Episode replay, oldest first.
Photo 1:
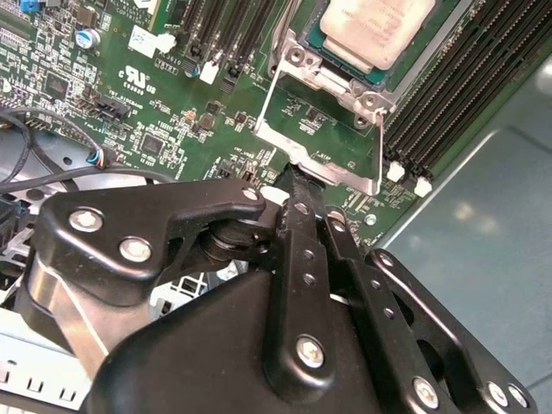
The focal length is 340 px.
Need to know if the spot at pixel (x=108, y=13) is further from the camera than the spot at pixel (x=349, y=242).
yes
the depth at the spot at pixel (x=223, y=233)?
approximately 10.8 cm
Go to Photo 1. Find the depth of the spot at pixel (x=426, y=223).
approximately 21.2 cm
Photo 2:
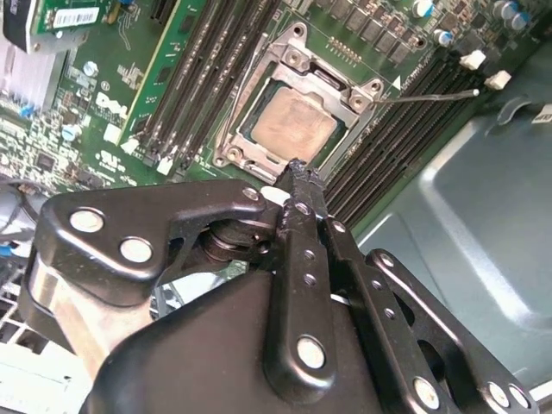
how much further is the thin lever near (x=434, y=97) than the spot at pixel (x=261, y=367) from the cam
approximately 14.1 cm
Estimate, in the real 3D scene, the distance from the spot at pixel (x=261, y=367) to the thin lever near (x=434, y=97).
approximately 19.7 cm
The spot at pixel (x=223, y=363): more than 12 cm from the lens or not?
no
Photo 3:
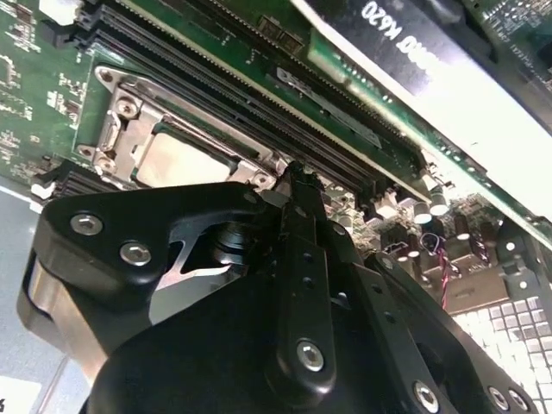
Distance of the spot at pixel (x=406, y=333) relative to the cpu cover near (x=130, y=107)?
approximately 13.3 cm
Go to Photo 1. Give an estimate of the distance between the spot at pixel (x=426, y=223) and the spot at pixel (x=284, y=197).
approximately 11.9 cm
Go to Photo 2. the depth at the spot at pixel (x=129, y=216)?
approximately 7.6 cm
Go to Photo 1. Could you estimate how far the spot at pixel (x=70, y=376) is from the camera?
approximately 19.5 cm
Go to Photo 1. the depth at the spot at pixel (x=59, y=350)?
approximately 18.4 cm
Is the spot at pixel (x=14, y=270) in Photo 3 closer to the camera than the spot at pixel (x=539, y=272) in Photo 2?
no
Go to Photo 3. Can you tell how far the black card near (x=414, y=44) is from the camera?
approximately 5.0 cm
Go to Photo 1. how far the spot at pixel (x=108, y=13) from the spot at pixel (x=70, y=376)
approximately 19.9 cm
